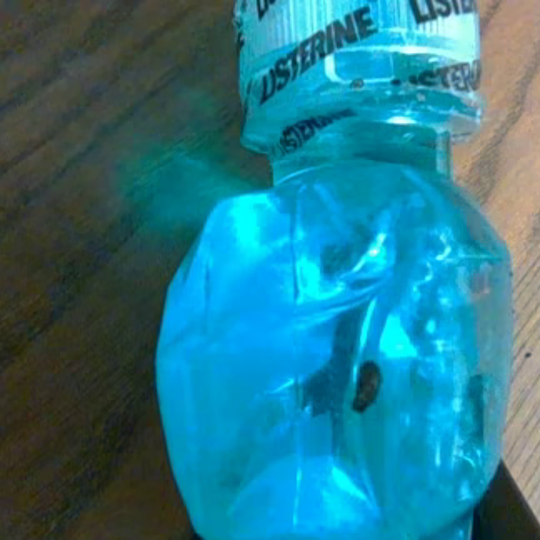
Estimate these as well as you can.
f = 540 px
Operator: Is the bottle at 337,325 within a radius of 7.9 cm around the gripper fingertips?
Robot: Yes.
